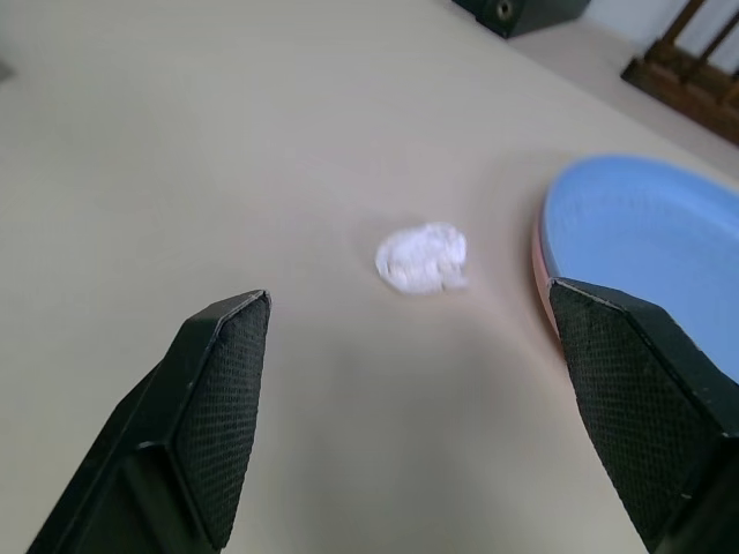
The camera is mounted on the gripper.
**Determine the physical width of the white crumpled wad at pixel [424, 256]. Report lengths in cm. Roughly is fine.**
4

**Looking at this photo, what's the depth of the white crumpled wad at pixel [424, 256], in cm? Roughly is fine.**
21

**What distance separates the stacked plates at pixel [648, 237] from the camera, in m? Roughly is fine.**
0.27

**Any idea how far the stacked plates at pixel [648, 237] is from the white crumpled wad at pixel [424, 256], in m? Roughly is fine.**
0.15

